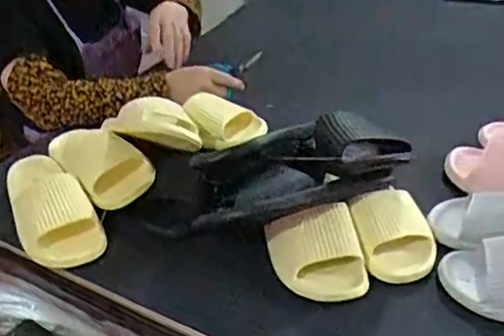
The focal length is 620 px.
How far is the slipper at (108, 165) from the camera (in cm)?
91.9
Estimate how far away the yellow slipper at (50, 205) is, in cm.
89.0
